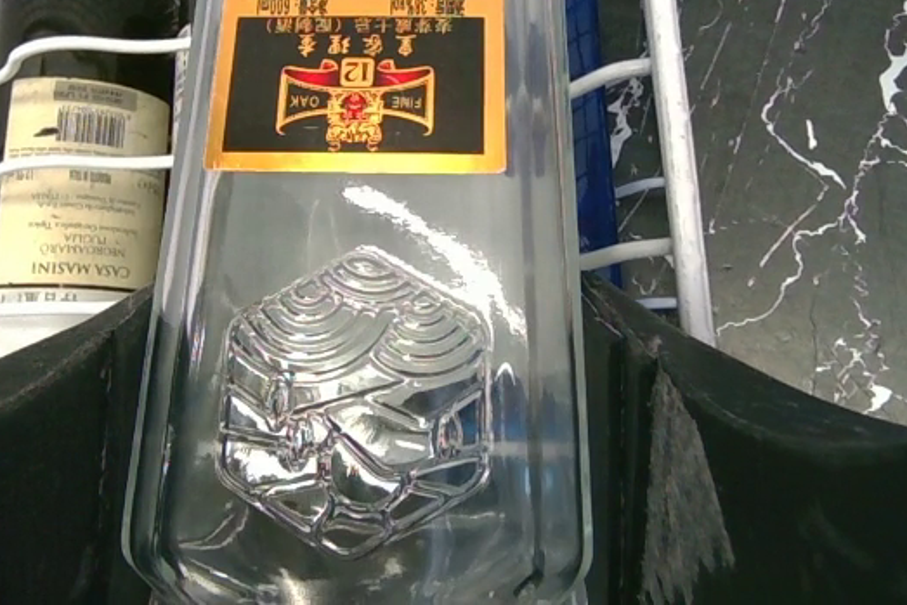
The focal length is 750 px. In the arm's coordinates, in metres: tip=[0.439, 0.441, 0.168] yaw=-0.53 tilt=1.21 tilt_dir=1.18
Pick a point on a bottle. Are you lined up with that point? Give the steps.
Bottle: pixel (66, 236)
Where the gripper would land if lowered straight down: (383, 285)
Offset right in the picture ≈ -0.148 m
Offset up in the picture ≈ 0.039 m
Picture right, in the arm's axes = (cos(yaw), sin(yaw)) = (cos(-0.53), sin(-0.53)) = (0.863, -0.506)
Picture up, in the arm's axes = (-sin(yaw), cos(yaw)) = (0.506, 0.863)
Move = offset right × picture right + offset up × picture up = -0.148 × (0.863, -0.506) + 0.039 × (0.506, 0.863) = (-0.108, 0.109) m
Target = tip + move = (0.439, 0.441) + (-0.108, 0.109) = (0.331, 0.550) m
Length of the move = √((-0.108)² + 0.109²) = 0.153 m
Lined up (within 0.02 m)? 0.153 ≥ 0.02, so no
